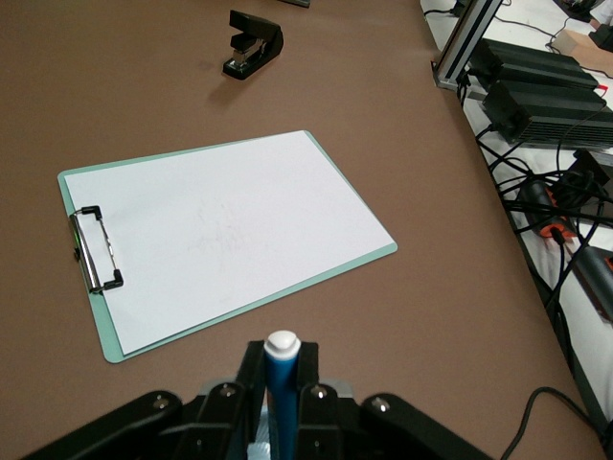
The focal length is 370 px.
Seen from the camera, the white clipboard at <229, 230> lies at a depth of 38.7 centimetres.
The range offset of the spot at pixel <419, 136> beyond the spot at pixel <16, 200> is 23.4 centimetres.
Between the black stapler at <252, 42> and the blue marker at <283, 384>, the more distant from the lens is the black stapler.
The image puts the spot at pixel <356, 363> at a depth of 33.1 centimetres.
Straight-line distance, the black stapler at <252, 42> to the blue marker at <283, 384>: 54.4 centimetres.
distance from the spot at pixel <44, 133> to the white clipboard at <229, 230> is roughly 24.2 centimetres
